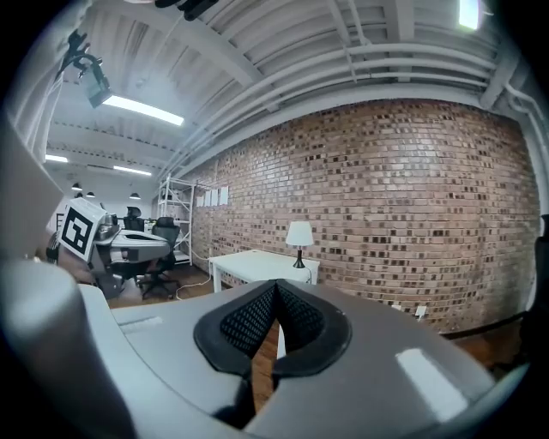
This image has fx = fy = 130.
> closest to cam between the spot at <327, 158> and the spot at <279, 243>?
the spot at <327, 158>
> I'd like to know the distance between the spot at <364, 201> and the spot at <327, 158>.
about 0.536m
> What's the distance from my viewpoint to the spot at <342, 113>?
about 1.051m
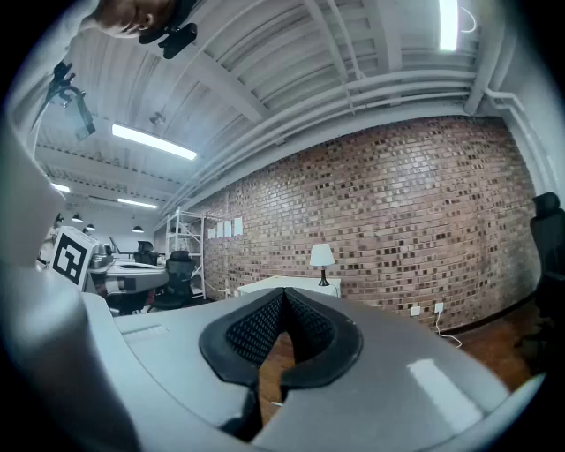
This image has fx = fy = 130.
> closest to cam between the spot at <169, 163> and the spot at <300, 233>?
the spot at <300, 233>
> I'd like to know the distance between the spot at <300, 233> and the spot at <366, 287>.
about 0.899m
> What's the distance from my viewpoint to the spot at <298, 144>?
about 1.711m
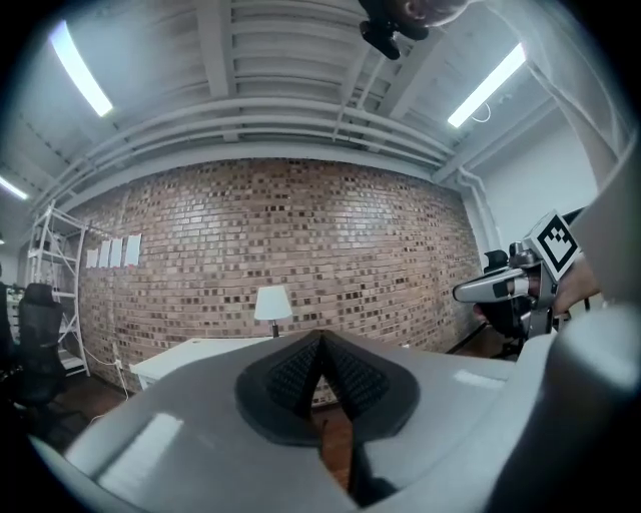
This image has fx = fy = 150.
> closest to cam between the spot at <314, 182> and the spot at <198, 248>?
the spot at <198, 248>
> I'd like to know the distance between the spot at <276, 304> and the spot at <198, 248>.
about 0.828m
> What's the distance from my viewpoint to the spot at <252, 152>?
about 1.304m
